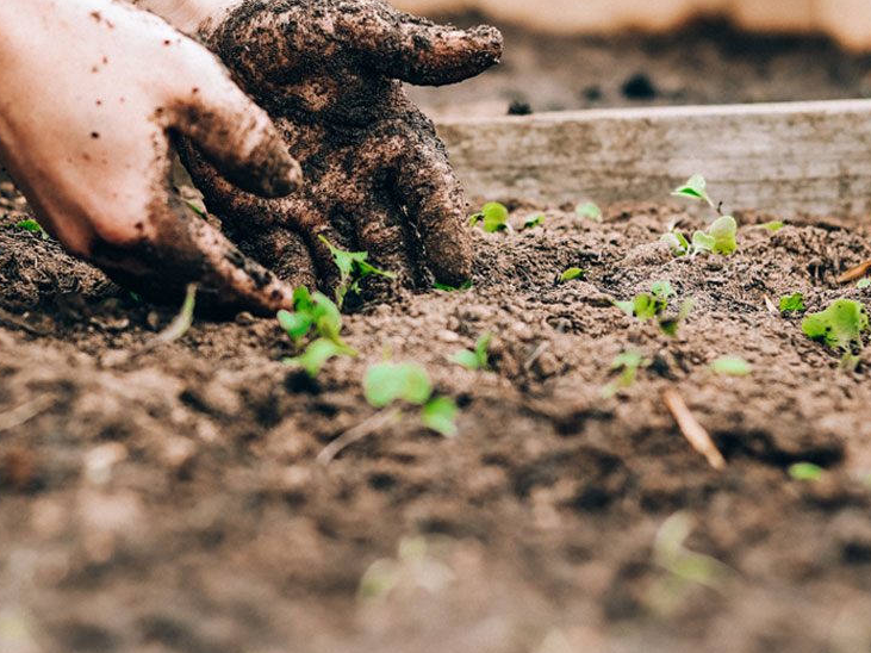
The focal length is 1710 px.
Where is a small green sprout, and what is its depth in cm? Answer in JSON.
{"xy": [410, 392], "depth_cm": 66.3}
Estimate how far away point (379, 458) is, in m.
0.65
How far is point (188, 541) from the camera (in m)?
0.60
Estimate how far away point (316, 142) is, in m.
0.87
